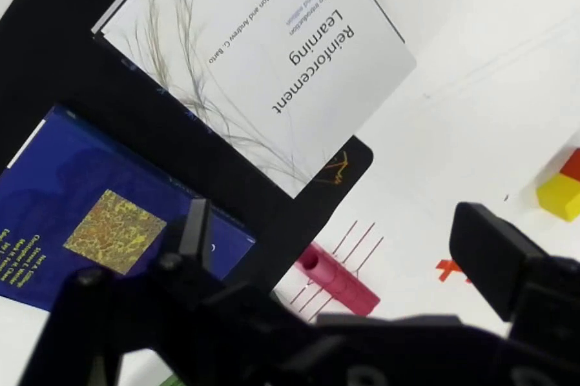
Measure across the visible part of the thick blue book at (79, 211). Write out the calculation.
True size ≈ 20.3 cm
Edges: (14, 299), (126, 148)
Size in the image = √((126 - 14)² + (299 - 148)²) = 188 px
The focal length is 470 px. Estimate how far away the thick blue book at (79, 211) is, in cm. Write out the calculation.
Distance from the camera = focal length × true size / size in the image = 470 × 20.3 / 188 = 50.8 cm
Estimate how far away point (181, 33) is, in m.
0.358
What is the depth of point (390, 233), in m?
0.657
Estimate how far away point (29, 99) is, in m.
0.420
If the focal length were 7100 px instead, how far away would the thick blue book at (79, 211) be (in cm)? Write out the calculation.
Distance from the camera = focal length × true size / size in the image = 7100 × 20.3 / 188 = 766.6 cm
